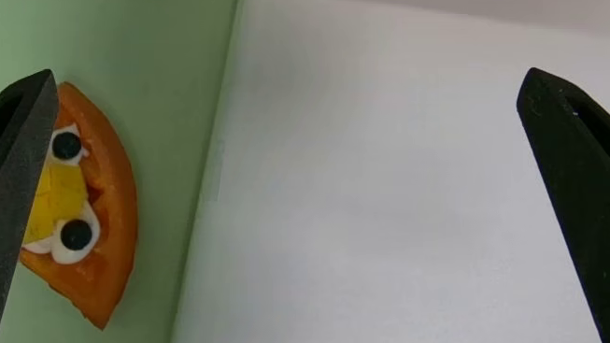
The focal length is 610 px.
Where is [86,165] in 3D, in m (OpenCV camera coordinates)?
(-0.099, -0.002, 0.266)

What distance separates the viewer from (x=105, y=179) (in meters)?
0.268

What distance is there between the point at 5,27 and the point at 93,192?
11.7cm

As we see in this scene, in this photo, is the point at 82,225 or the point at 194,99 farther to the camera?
the point at 194,99

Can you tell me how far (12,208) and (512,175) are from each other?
0.872 feet

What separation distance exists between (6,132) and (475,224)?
256mm

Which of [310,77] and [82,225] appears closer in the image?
[82,225]

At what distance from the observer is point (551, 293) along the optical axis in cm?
31.0

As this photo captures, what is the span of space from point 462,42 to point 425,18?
2.3 cm

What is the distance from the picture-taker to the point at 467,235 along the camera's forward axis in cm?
31.1

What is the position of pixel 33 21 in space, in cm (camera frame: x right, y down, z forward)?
(-14.8, -8.1, 30.9)

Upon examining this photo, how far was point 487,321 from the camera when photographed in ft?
1.010

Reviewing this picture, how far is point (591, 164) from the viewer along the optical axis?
9.9 cm

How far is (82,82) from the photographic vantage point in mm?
307

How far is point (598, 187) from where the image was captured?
97mm

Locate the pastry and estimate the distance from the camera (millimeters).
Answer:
(98, 215), 265 millimeters

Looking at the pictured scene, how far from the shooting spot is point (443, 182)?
312 millimetres

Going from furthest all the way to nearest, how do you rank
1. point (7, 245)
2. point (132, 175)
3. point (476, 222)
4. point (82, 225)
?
point (476, 222) → point (132, 175) → point (82, 225) → point (7, 245)
